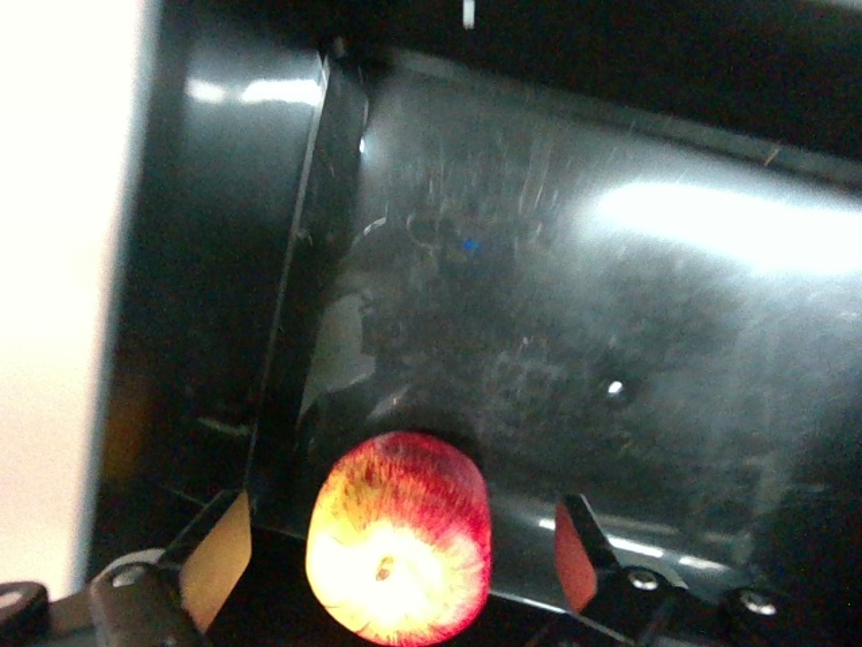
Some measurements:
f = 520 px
Prompt: Along the approach vector, what's the offset from the TCP to the apple near (399, 531)?
Response: 0.4 inches

